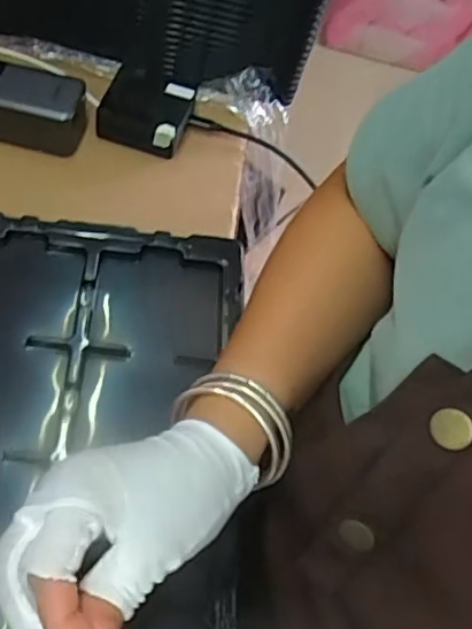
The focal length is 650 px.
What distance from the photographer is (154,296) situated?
1.597 feet

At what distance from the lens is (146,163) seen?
59.1cm

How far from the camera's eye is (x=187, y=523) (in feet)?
0.973

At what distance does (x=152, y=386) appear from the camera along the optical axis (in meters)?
0.458

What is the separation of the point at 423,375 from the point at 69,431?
23.7 centimetres

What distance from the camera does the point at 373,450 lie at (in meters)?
0.311

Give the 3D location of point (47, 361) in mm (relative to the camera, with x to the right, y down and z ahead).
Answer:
(-133, 33, 449)

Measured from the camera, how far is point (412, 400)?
0.296 m

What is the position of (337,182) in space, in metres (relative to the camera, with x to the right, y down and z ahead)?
(0.065, -0.088, 0.440)

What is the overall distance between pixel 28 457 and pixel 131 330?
11.4 cm

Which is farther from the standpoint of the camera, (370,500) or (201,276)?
(201,276)

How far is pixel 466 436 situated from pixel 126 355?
0.813 ft

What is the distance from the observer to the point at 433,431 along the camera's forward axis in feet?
0.948

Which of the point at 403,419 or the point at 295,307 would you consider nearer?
the point at 403,419

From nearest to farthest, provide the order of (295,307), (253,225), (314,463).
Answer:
(314,463) < (295,307) < (253,225)

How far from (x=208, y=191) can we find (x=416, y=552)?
1.278ft

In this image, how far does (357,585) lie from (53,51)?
1.771 feet

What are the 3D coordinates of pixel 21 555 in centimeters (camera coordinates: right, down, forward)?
(-9.4, 10.4, 28.0)

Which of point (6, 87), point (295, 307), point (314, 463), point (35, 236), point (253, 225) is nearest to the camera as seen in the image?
point (314, 463)

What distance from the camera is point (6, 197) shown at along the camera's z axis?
56.3cm

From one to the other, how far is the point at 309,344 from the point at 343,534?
11.1 cm

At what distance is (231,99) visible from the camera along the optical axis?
631 mm

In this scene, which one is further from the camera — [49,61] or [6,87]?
[49,61]
